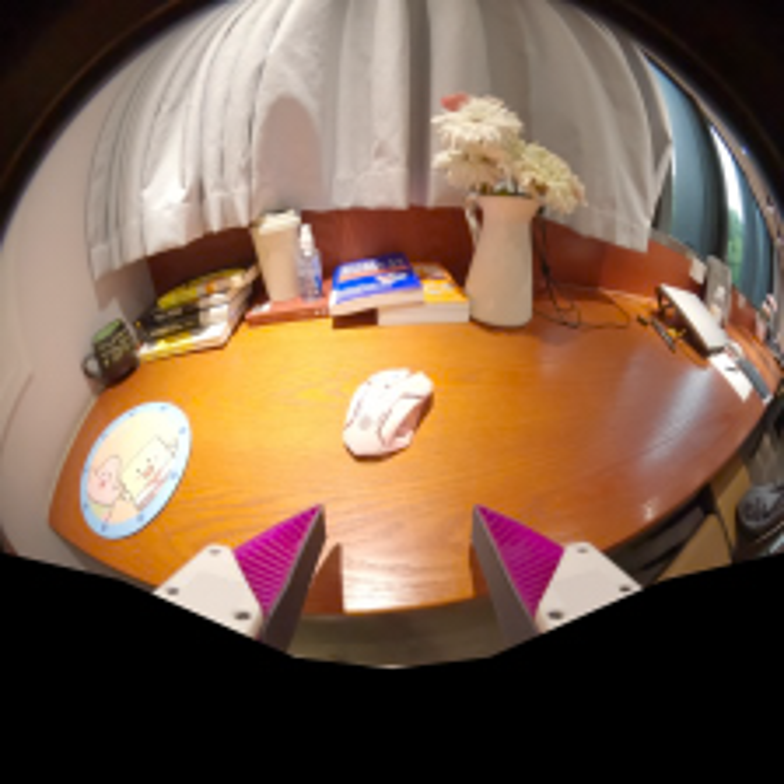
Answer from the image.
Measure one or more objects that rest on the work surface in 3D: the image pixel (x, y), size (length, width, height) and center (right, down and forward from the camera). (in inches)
white computer mouse: [386, 411]; [3.9, 2.4, 1.6]; [-0.2, 0.9, 11.8] in

